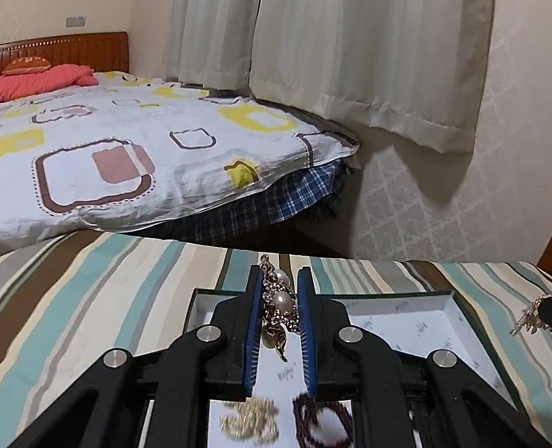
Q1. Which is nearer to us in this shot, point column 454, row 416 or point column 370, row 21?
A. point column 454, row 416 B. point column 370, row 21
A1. A

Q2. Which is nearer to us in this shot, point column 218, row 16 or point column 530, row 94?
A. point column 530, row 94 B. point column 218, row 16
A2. A

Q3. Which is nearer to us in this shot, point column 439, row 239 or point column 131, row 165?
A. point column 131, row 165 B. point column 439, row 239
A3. A

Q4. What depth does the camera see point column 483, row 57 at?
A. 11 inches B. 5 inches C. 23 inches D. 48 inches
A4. C

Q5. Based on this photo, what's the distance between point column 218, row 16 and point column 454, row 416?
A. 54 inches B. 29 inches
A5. A

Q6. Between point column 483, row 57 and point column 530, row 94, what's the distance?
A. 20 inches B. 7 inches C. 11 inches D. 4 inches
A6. B

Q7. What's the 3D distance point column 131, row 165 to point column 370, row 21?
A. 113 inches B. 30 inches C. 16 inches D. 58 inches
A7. B

